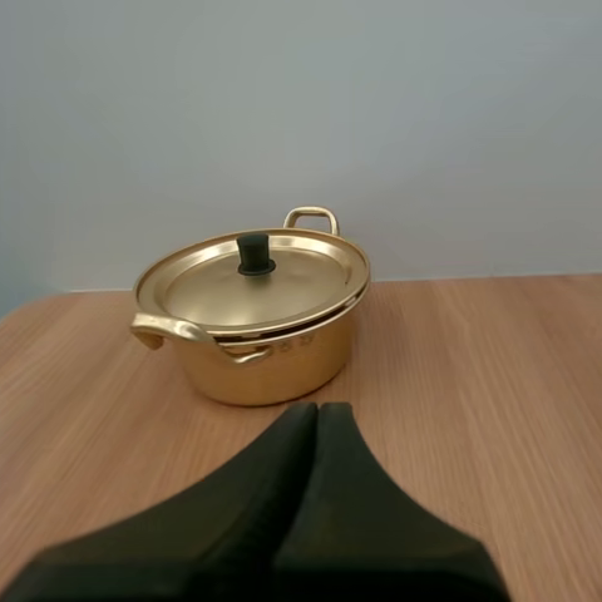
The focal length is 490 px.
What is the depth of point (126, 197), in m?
0.458
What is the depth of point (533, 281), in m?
0.489
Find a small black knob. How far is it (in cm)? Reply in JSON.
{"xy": [256, 251], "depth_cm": 34.0}
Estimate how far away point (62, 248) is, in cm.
48.3
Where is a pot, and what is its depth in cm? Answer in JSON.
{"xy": [256, 345], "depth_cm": 29.0}
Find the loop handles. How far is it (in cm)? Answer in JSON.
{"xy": [171, 329], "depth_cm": 27.5}
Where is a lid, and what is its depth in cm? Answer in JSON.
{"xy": [265, 286], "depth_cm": 32.8}
